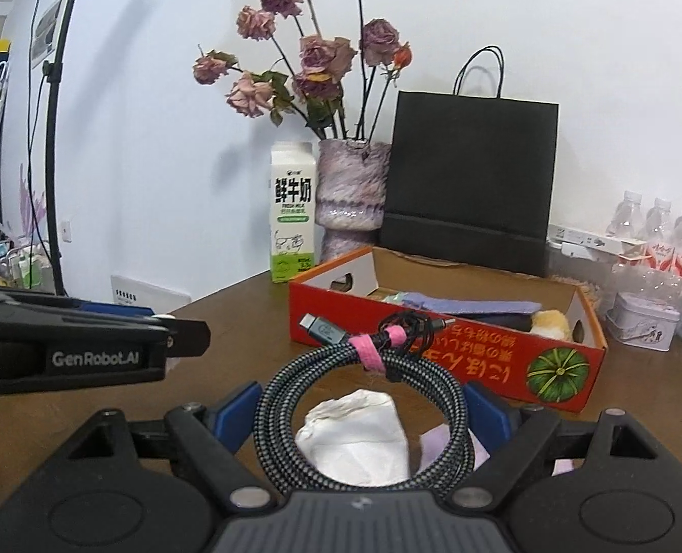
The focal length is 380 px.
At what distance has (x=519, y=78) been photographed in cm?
53.2

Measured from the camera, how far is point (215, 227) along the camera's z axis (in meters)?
0.88

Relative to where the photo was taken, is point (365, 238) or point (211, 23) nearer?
point (365, 238)

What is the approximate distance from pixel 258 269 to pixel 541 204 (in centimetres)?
61.1

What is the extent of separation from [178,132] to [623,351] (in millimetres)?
1048

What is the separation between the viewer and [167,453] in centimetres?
8.2

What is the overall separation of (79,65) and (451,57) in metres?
1.34

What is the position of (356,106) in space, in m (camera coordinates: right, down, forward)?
(0.026, -0.327, 0.674)

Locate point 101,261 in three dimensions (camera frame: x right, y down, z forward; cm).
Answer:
(-85.2, -6.3, 114.7)

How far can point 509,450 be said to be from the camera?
6.7cm

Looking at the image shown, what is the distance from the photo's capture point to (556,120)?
0.42 metres

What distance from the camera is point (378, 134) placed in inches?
26.36

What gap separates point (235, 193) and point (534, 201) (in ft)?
2.07

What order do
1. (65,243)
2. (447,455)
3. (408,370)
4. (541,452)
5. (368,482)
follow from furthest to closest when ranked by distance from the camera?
(65,243), (368,482), (408,370), (447,455), (541,452)

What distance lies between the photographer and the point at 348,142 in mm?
558

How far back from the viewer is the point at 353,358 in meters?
0.15

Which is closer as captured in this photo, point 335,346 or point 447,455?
point 447,455

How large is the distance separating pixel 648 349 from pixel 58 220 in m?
1.89

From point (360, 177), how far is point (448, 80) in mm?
250

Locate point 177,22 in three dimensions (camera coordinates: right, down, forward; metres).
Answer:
(-0.458, -0.703, 0.791)

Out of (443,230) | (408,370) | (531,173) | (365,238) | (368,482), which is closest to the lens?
(408,370)

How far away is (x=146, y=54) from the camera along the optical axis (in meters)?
0.86

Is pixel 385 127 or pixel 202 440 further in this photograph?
pixel 385 127
